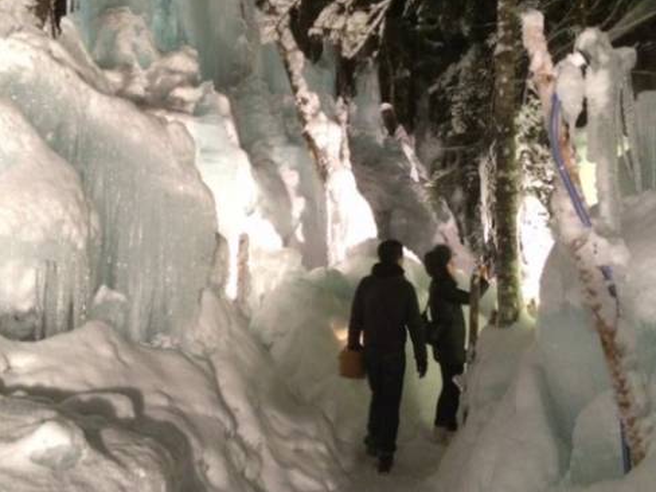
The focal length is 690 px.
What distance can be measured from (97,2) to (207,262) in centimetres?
628

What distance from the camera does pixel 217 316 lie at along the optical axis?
6375mm

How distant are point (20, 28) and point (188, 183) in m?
1.77

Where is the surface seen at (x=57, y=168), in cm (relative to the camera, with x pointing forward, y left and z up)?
(472, 186, 53)

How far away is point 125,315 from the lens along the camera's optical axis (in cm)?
540

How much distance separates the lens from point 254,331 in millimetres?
8835

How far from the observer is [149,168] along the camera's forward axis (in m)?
5.66

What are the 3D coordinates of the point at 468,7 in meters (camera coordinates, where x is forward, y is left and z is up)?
(15.86, -3.27, 5.55)

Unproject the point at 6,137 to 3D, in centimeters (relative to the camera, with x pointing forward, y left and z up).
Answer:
(448, 210, 71)

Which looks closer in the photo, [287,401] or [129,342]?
[129,342]

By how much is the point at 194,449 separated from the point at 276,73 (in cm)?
1190

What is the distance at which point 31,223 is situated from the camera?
438 centimetres

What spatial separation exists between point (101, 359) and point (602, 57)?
134 inches

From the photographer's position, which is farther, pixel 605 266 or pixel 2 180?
pixel 2 180

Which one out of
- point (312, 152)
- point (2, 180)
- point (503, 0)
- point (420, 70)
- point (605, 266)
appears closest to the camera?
point (605, 266)

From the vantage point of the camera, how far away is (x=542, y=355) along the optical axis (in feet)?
15.3

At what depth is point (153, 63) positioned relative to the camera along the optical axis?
33.6 ft

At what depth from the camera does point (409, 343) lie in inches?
362

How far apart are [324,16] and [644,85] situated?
5.66 m

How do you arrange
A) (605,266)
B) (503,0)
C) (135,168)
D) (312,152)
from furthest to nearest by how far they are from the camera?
1. (312,152)
2. (503,0)
3. (135,168)
4. (605,266)

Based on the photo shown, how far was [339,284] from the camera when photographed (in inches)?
375

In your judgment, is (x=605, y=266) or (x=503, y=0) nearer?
(x=605, y=266)

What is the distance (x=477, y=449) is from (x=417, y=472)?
1.43 metres
